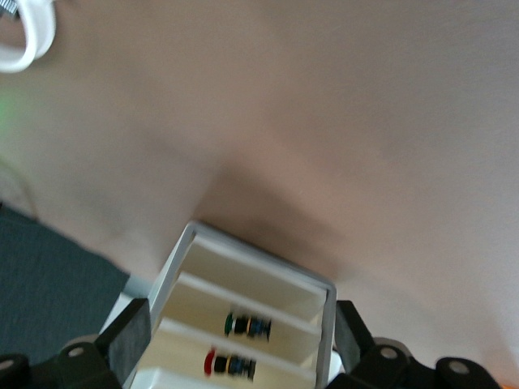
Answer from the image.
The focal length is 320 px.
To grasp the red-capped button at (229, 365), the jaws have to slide left.
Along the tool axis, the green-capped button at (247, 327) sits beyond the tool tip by 0.35 m.
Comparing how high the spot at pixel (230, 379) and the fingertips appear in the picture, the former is lower.
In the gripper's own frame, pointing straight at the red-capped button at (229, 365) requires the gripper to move down.
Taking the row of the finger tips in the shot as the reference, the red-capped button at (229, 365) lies below it.
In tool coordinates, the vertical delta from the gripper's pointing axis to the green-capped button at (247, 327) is 0.19 m down.
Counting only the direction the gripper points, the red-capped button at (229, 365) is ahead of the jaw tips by 0.30 m.
